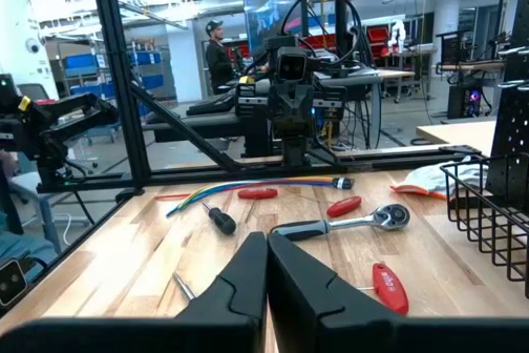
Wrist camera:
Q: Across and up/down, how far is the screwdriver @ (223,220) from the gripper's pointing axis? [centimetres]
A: 2.5 cm to the left, 17.5 cm down
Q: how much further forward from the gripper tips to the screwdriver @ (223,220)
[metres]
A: About 0.396 m
